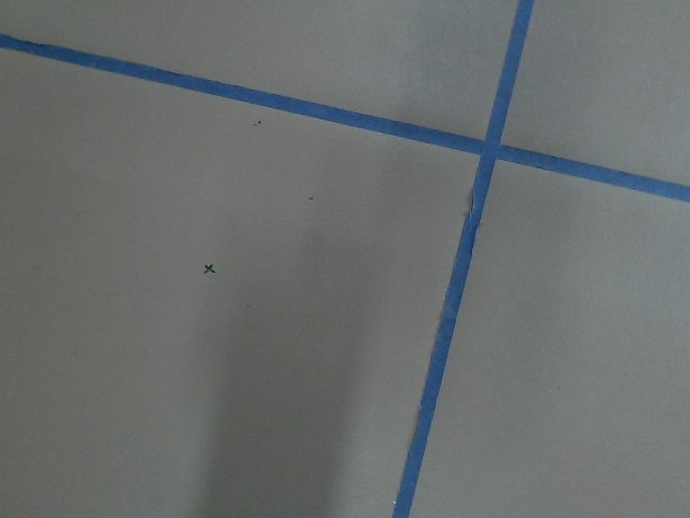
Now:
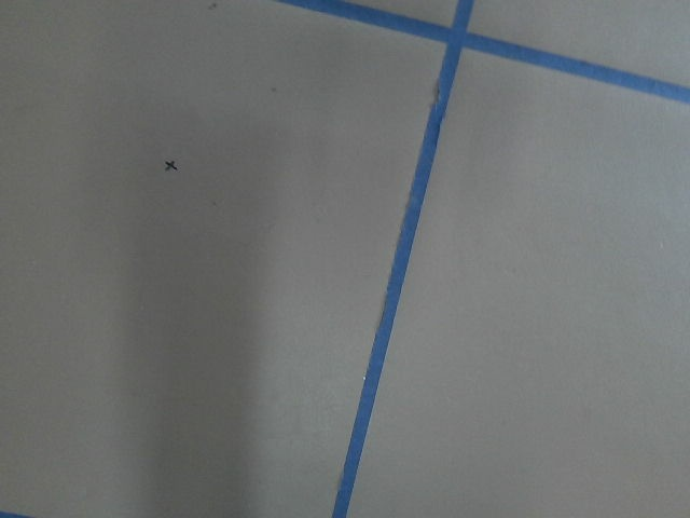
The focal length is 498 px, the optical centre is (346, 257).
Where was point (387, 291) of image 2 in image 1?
[420, 405]
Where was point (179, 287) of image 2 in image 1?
[206, 391]
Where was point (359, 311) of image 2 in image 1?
[390, 425]
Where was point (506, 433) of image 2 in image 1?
out of view
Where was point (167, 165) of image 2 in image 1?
[206, 268]
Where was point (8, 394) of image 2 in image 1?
[29, 495]
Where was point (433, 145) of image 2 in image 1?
[469, 253]
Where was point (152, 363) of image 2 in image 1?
[173, 471]
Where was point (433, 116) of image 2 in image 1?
[468, 224]
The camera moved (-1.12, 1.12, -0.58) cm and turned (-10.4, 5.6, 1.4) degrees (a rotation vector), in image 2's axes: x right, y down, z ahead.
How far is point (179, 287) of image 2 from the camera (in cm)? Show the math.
In image 1: (206, 391)
Lens distortion: small
Corrected for the turn = (206, 391) rotated by (10.4, -5.6, -1.4) degrees = (160, 304)
Disparity in x = 160 - 179 = -19 px
Pixels from centre = 160 - 346 = -186 px
Depth = (focal length · move right - pixels from centre · move ahead) / disparity = (498 · (-1.12) - (-186) · (-0.58)) / (-19) = (-557.76 - 107.88) / (-19) = -665.64 / (-19) = 35.0 cm
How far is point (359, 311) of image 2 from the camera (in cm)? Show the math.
In image 1: (390, 425)
Lens distortion: small
Corrected for the turn = (390, 425) rotated by (10.4, -5.6, -1.4) degrees = (343, 328)
Disparity in y = 328 - 311 = 17 px
Pixels from centre = 328 - 257 = 71 px
Depth = (focal length · move down - pixels from centre · move ahead) / disparity = (498 · 1.12 - 71 · (-0.58)) / 17 = (557.76 - (-41.18)) / 17 = 598.94 / 17 = 35.2 cm
